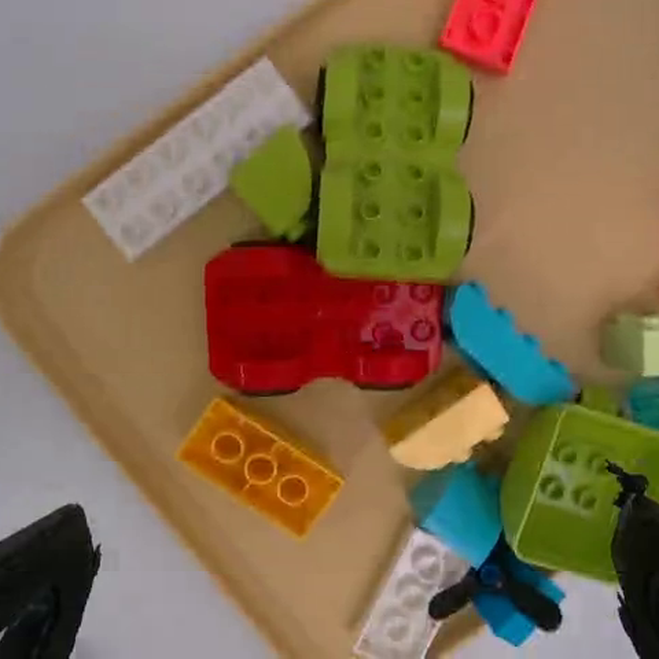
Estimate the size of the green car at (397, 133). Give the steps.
Actual size ~ 9.3 cm
Edges: (393, 279), (400, 47)
Size in pixels = sqrt((400 - 393)**2 + (279 - 47)**2) = 232 px
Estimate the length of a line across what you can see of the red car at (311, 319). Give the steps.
Actual size ~ 9.5 cm
Edges: (206, 319), (442, 319)
Size in pixels = 442 - 206 = 236 px
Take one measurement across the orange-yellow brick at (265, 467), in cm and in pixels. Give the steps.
Actual size ~ 6.4 cm
Edges: (197, 422), (327, 507)
Size in pixels = sqrt((327 - 197)**2 + (507 - 422)**2) = 155 px
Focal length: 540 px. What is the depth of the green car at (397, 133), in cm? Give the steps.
Depth = focal length * actual size / size in pixels = 540 * 9.3 / 232 = 21.6 cm
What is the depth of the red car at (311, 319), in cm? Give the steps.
Depth = focal length * actual size / size in pixels = 540 * 9.5 / 236 = 21.7 cm
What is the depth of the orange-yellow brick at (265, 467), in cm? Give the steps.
Depth = focal length * actual size / size in pixels = 540 * 6.4 / 155 = 22.3 cm
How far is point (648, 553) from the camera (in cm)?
8.4
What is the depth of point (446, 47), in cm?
22.3
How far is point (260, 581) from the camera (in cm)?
24.7
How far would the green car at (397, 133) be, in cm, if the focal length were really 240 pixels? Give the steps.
Depth = focal length * actual size / size in pixels = 240 * 9.3 / 232 = 9.6 cm
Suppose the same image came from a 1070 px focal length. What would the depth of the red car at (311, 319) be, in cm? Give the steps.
Depth = focal length * actual size / size in pixels = 1070 * 9.5 / 236 = 43.1 cm
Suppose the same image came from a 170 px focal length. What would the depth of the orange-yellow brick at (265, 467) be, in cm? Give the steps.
Depth = focal length * actual size / size in pixels = 170 * 6.4 / 155 = 7.0 cm
